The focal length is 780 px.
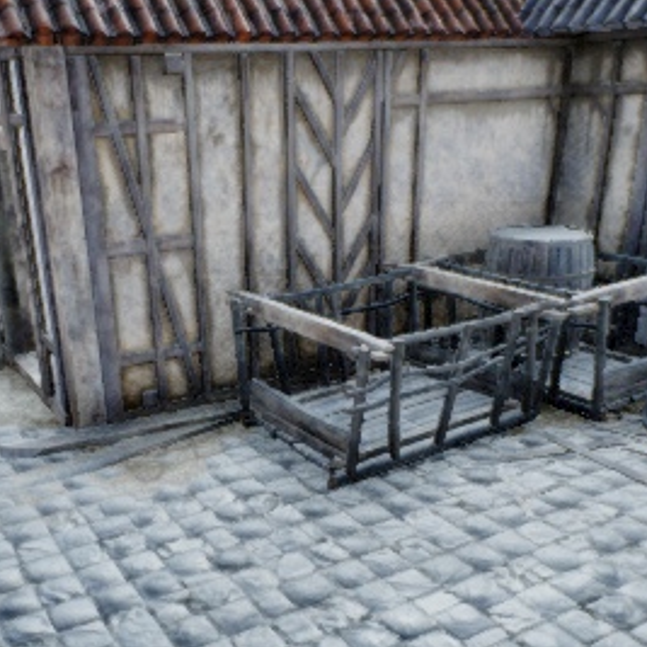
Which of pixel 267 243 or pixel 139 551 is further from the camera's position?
pixel 267 243

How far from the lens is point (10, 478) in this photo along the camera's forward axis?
545 cm

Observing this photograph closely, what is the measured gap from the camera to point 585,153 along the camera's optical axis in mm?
8310

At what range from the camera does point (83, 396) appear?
606 centimetres

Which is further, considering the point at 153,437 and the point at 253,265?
the point at 253,265

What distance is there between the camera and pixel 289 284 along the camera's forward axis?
6.93 metres

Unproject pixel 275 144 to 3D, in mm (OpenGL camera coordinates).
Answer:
(-436, 1423, -6573)

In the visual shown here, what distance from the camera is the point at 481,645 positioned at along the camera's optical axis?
3807 millimetres

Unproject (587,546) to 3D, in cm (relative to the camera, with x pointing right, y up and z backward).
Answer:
(156, -136, -471)

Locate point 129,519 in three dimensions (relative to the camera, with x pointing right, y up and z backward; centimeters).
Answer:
(-130, -131, -491)

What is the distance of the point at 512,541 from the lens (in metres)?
4.75

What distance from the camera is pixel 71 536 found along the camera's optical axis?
4.70 metres

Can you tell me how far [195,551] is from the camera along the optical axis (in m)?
4.57

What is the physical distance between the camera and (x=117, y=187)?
232 inches

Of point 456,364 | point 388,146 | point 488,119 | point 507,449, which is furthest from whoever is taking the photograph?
point 488,119

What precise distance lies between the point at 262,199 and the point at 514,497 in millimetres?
3148

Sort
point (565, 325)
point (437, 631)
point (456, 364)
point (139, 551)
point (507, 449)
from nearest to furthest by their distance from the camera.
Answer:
point (437, 631), point (139, 551), point (456, 364), point (507, 449), point (565, 325)

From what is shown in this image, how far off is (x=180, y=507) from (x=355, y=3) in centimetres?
430

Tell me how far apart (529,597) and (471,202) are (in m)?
4.58

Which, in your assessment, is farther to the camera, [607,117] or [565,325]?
[607,117]

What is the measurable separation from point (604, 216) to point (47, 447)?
5.81 metres

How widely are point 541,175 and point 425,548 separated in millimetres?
4947

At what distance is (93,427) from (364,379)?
2.44 metres
